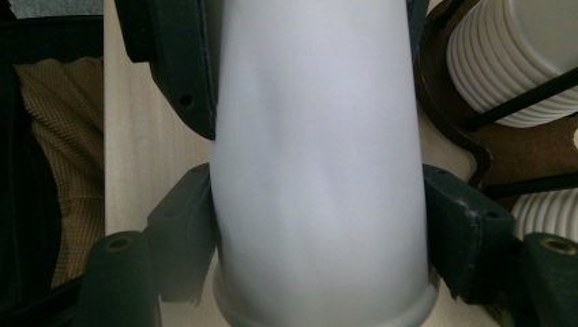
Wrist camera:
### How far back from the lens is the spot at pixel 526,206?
about 14.4 centimeters

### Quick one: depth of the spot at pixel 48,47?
about 30.4 centimeters

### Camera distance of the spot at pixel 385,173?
about 6.0 centimeters

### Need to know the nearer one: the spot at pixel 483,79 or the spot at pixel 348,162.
the spot at pixel 348,162

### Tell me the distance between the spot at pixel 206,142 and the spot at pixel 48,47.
about 27.8 centimeters

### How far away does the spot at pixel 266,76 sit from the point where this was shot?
about 5.6 centimeters

